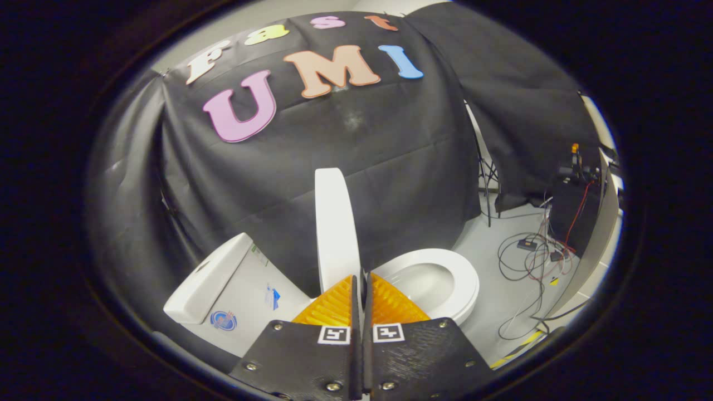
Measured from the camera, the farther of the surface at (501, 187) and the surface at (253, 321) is the surface at (501, 187).
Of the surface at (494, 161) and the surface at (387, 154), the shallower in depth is the surface at (387, 154).
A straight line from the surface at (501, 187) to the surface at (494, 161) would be 22.1 cm long.
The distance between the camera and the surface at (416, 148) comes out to 72.9 cm.
